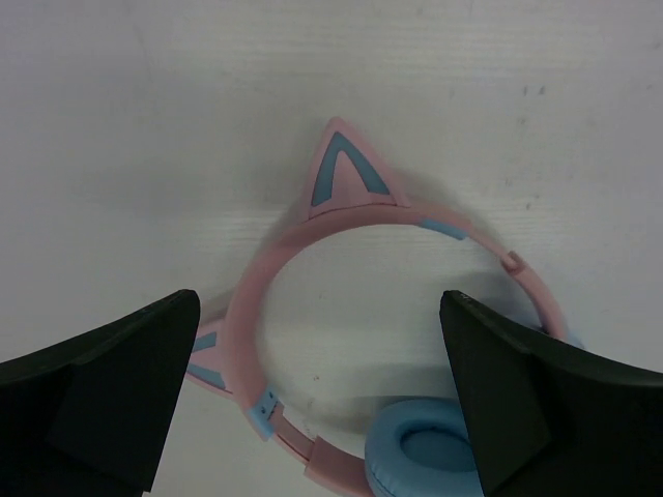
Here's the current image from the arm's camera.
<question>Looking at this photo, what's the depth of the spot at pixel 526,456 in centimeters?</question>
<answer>8.5 cm</answer>
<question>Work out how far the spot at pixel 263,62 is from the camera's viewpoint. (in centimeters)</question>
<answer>19.3 cm</answer>
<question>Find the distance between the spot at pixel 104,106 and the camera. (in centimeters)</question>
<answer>20.3 cm</answer>
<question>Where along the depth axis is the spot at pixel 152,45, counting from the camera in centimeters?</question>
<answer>19.2 cm</answer>
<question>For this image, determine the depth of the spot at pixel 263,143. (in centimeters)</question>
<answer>20.8 cm</answer>
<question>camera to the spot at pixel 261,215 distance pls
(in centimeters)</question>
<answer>22.3 cm</answer>
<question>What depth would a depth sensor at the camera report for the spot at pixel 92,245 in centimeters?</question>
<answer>23.3 cm</answer>
